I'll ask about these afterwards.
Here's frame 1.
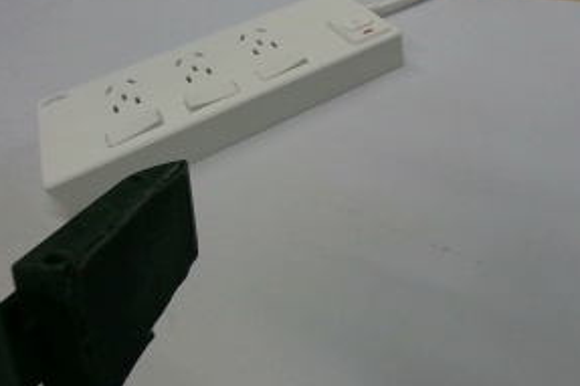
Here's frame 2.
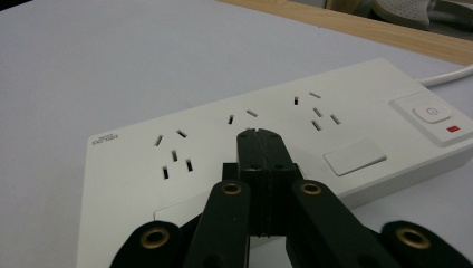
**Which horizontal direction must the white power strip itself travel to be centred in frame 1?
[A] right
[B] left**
[A]

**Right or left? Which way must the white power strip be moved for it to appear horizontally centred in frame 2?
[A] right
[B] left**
[B]

